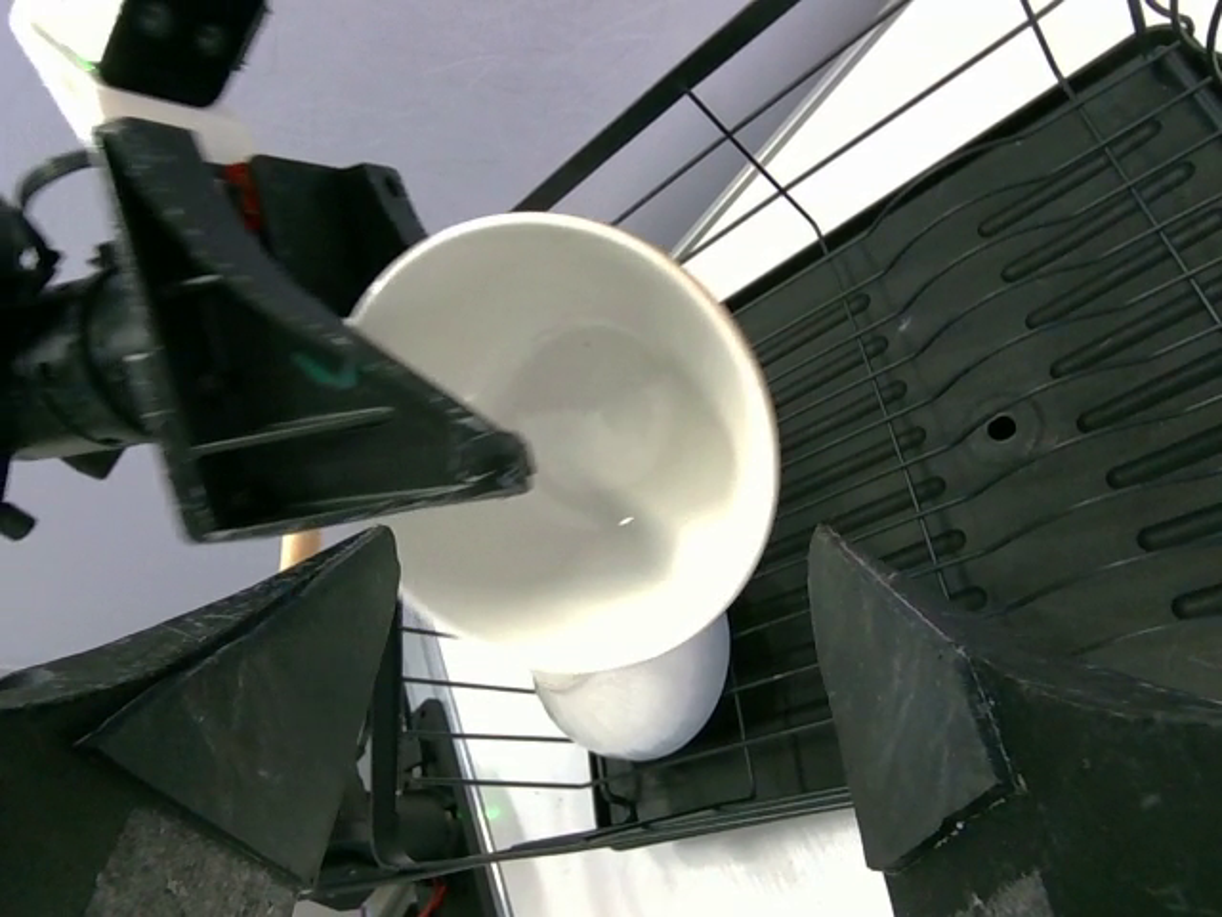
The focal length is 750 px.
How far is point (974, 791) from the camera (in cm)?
7.6
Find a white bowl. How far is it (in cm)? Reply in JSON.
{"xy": [640, 707], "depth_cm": 35.4}
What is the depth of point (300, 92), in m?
0.46
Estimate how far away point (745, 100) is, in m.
0.57
